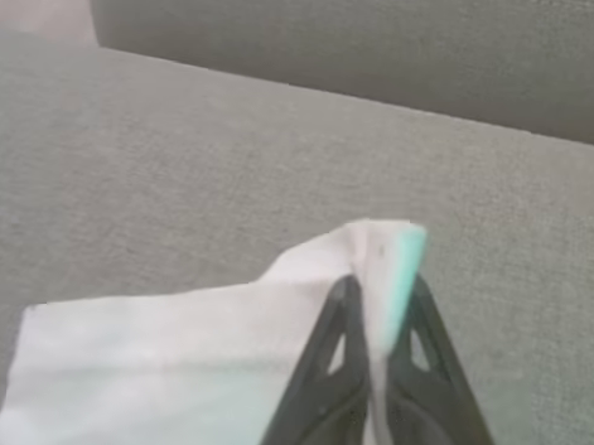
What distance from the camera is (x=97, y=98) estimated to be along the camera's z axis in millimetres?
287

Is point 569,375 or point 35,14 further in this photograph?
point 35,14

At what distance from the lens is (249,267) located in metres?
0.220

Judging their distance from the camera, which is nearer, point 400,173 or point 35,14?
point 400,173

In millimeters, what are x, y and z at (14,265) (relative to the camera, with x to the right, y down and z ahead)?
(-99, 15, 231)

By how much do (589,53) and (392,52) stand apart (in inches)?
4.86

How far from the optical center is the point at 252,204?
23.9 cm

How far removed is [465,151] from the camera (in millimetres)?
249

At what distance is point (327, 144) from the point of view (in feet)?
0.846

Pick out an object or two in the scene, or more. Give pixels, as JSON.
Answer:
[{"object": "white sleeve", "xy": [130, 419]}]

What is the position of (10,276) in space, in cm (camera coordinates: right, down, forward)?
(-9.9, 1.9, 22.8)

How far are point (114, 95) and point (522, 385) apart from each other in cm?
21.1

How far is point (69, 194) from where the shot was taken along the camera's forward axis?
250 millimetres

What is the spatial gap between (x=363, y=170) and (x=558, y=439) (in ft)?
0.401

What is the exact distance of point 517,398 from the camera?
0.181m

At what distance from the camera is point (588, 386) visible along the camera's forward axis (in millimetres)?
182

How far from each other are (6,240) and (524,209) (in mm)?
191

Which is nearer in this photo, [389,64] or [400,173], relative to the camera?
[400,173]
